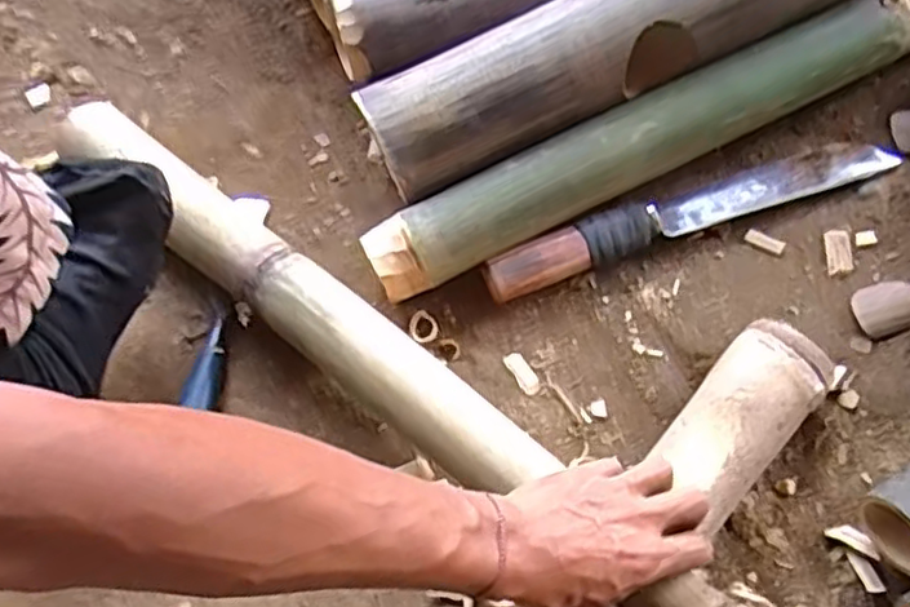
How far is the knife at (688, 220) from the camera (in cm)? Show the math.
Edge pixels: (485, 280), (881, 147)
Actual size parallel to the image plane ~ 32.8 cm
Apparent size = sqrt((881 - 485)**2 + (280 - 147)**2) = 418 px
Focal length ~ 810 px
Distance from the camera = focal length * actual size / apparent size = 810 * 32.8 / 418 = 63.6 cm
